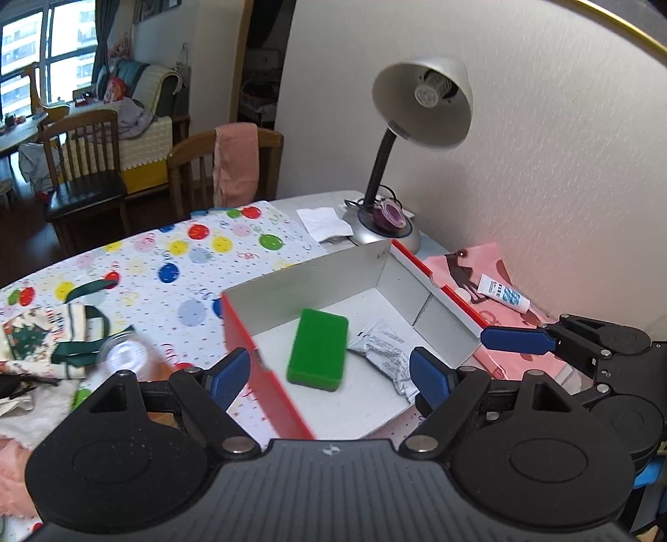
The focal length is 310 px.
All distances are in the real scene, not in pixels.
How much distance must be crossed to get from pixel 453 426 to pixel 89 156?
1.890 metres

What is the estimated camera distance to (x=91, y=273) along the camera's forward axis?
43.3cm

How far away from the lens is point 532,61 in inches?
16.18

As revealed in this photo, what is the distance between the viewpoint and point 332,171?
957mm

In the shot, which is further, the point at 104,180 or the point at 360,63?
the point at 104,180

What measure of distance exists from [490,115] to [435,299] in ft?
1.432

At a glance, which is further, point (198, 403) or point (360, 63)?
point (360, 63)

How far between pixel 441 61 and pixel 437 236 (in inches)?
19.56

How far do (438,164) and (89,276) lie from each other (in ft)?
2.555

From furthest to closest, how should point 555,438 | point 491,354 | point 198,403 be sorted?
1. point 491,354
2. point 198,403
3. point 555,438

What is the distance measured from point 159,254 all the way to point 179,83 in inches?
63.88

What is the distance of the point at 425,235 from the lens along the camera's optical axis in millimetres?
725

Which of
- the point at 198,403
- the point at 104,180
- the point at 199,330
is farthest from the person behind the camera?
the point at 104,180

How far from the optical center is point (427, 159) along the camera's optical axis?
2.305ft

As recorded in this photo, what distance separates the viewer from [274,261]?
550 mm

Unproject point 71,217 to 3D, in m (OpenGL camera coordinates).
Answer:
(-1.197, 0.284, -1.060)

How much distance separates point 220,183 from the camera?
40.11 inches

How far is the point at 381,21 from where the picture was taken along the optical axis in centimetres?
60.5

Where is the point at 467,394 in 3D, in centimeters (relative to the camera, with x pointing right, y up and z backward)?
(3.9, -3.3, -7.9)

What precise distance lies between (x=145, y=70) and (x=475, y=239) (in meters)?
2.515

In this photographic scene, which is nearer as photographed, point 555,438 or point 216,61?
point 555,438

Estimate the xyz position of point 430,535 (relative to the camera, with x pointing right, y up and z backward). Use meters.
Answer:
(0.016, -0.041, -0.035)

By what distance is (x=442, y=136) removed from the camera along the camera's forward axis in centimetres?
39.0
